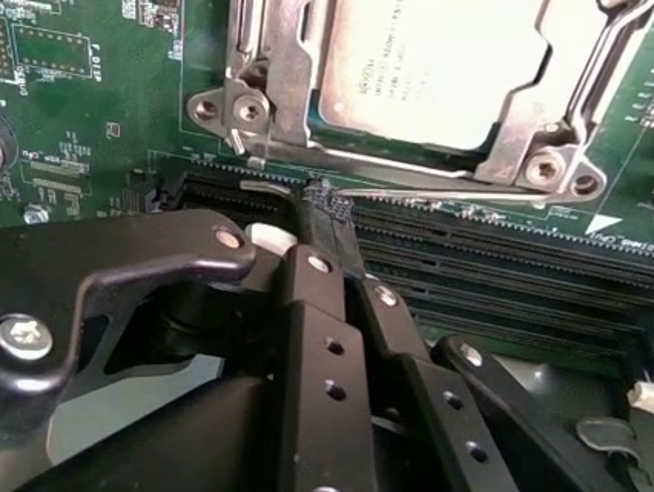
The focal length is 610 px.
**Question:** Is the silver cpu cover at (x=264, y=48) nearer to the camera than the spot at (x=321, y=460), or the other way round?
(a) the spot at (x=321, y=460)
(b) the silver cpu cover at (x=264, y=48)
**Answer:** a

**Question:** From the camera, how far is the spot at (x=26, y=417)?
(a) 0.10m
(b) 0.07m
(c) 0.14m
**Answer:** b

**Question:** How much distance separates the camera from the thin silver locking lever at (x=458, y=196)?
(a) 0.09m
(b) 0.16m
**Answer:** b

